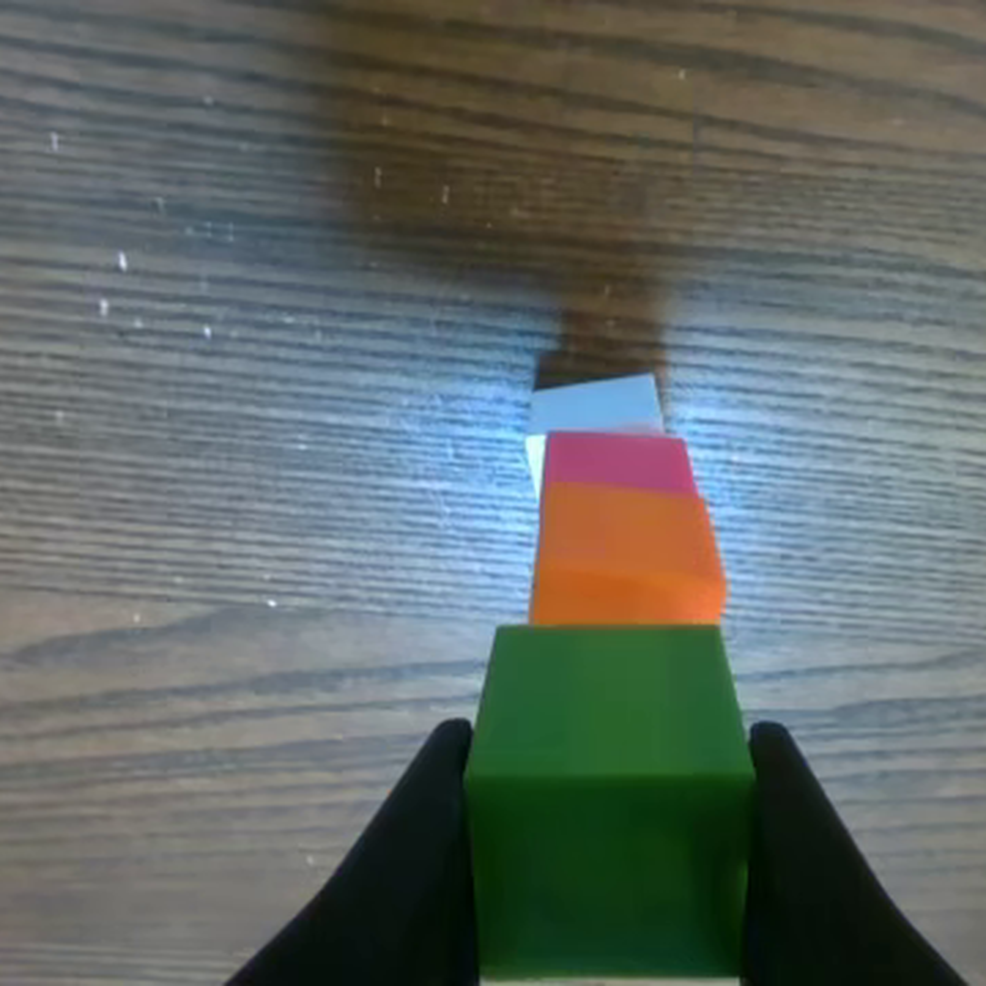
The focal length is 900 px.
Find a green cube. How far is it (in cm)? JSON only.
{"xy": [609, 770], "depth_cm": 8.3}
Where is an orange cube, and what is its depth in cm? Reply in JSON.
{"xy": [625, 571], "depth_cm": 12.4}
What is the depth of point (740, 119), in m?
0.165
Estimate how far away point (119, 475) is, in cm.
19.3
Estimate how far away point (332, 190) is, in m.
0.169
